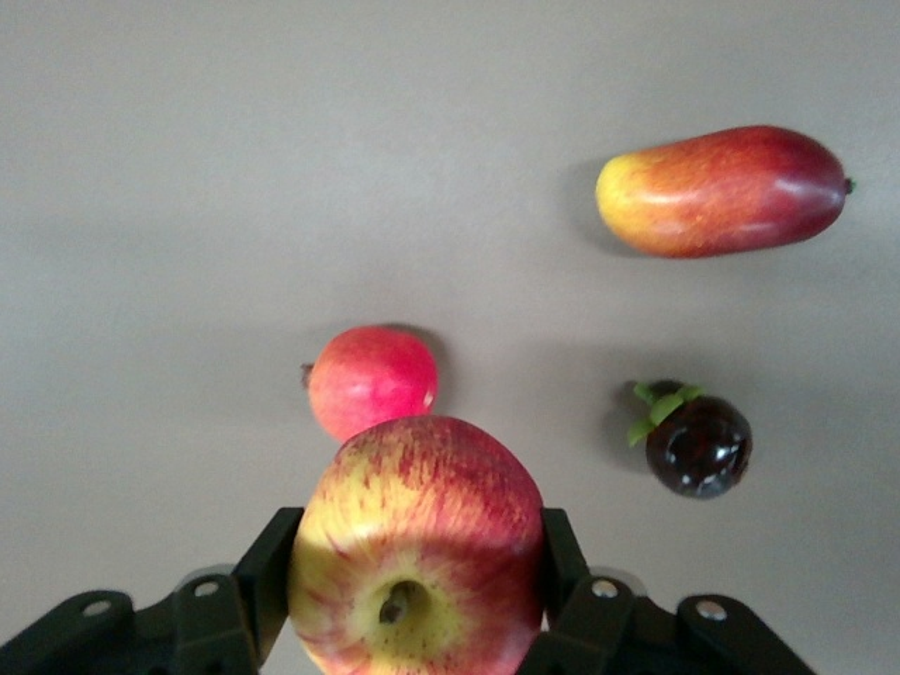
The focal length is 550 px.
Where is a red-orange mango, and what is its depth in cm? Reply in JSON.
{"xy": [722, 191], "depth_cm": 26.7}
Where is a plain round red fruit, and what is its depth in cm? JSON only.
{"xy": [373, 381], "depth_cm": 31.6}
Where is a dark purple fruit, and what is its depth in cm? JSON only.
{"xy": [696, 443], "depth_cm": 30.4}
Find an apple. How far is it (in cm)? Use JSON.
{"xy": [418, 549], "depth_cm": 12.4}
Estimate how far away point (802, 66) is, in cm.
29.5
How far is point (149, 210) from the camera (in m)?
0.39
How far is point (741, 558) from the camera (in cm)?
36.3
